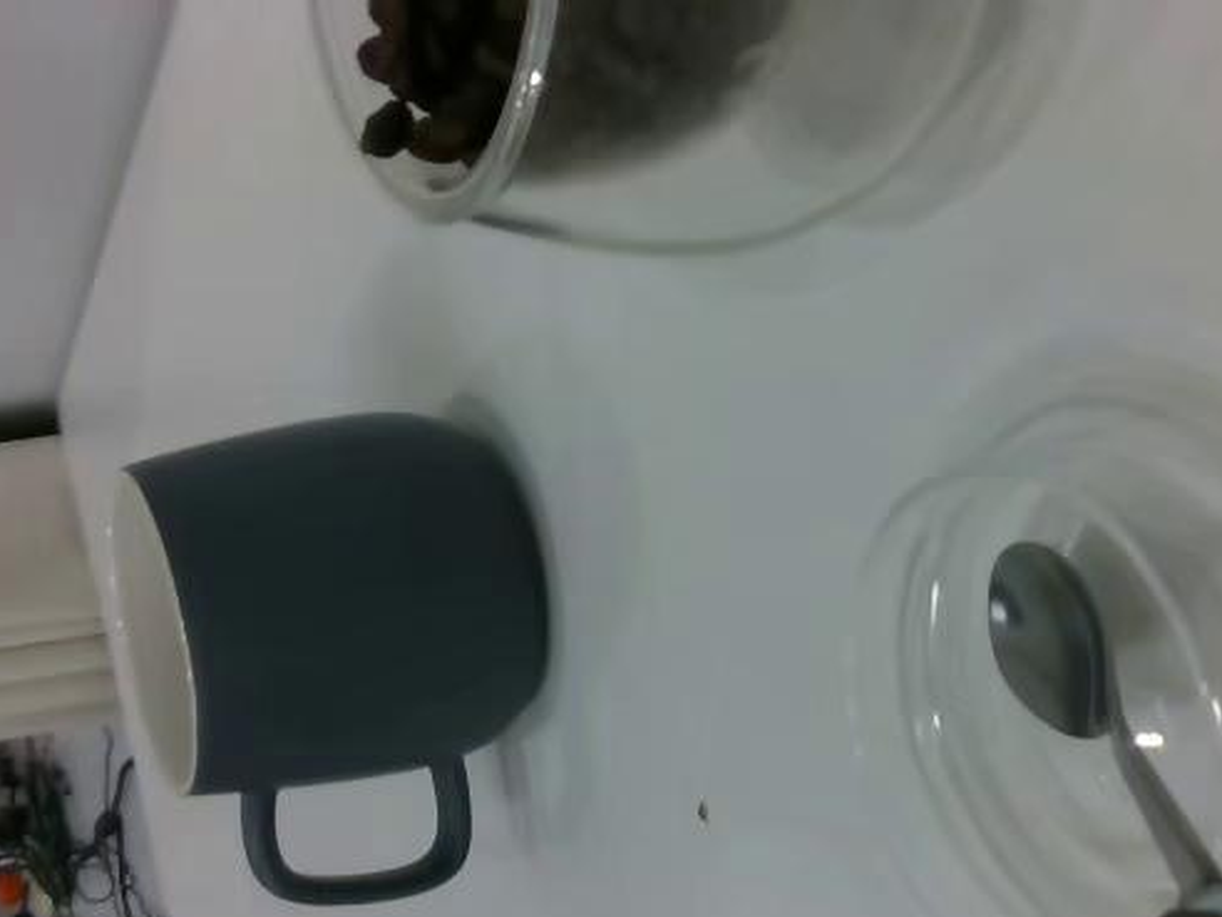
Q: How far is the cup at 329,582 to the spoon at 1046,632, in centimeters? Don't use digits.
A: Nineteen centimetres
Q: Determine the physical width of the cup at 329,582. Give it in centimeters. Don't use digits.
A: Eleven centimetres
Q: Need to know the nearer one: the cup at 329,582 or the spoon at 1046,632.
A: The spoon
